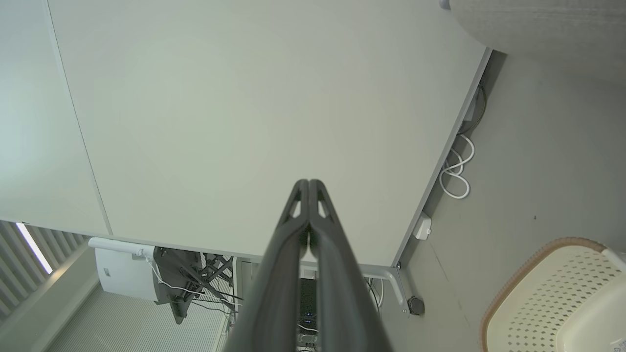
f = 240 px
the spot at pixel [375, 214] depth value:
89.7 centimeters
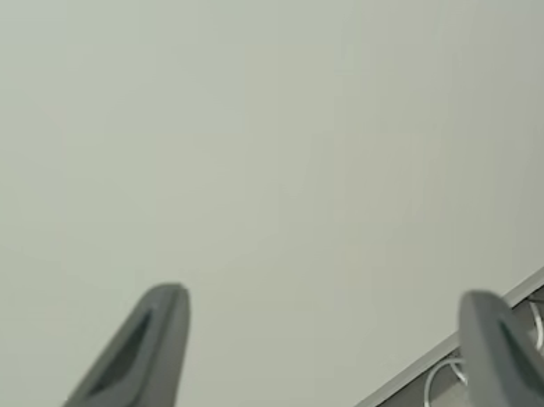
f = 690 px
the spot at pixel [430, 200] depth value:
77.0 centimeters
